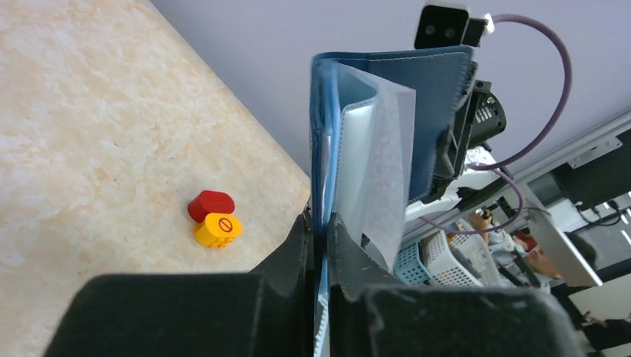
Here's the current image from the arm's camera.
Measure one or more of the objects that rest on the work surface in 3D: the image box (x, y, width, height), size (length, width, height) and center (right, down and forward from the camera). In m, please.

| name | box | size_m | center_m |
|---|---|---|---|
| yellow toy block | [193, 213, 49, 35] | [0.059, 0.041, 0.033] | [-0.144, 0.080, 0.472] |
| red toy block | [188, 190, 47, 33] | [0.056, 0.038, 0.034] | [-0.160, 0.045, 0.490] |

